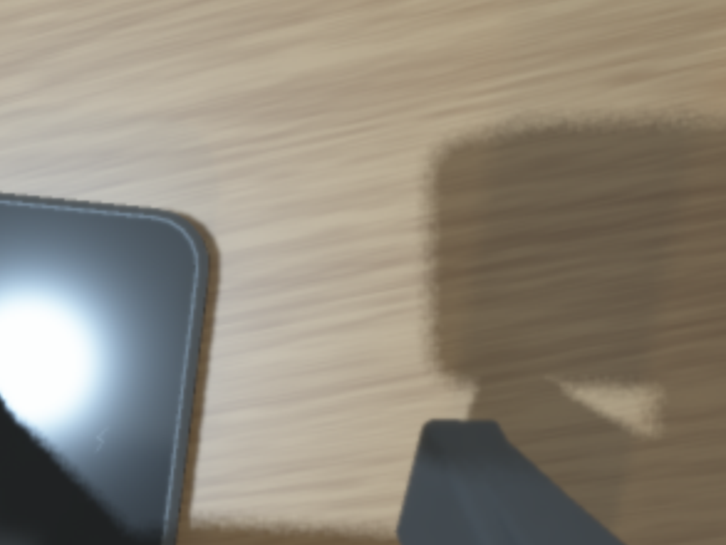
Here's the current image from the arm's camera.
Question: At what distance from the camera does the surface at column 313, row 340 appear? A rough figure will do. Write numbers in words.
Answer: six inches

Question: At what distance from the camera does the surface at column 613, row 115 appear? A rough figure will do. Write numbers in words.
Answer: seven inches

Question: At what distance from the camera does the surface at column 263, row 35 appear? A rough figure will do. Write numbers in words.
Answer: six inches

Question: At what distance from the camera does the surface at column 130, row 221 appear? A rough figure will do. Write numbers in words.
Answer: six inches

